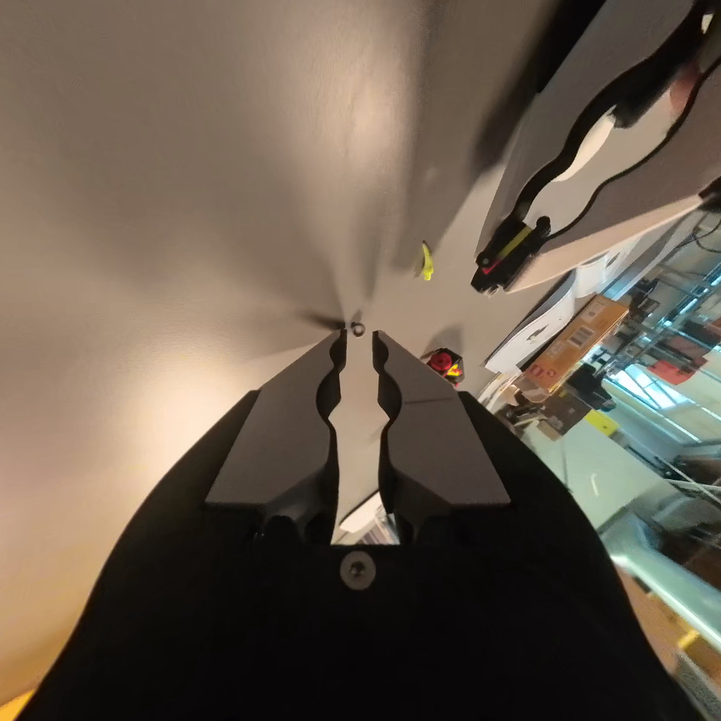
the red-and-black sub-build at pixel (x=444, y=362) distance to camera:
23.0 cm
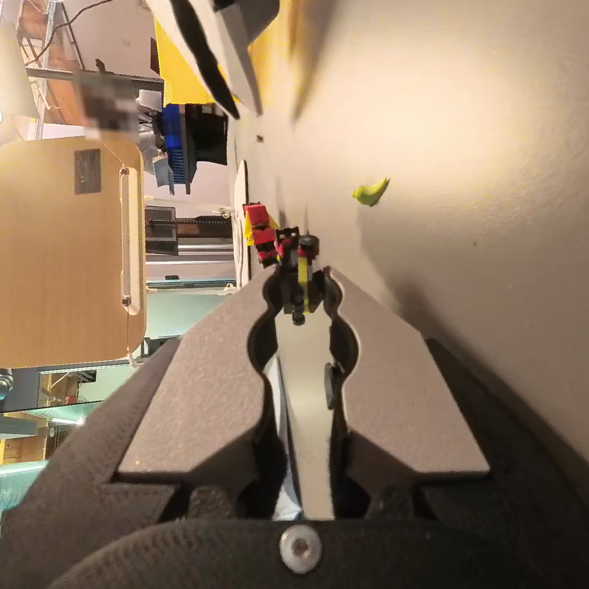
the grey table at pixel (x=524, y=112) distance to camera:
7.6 cm
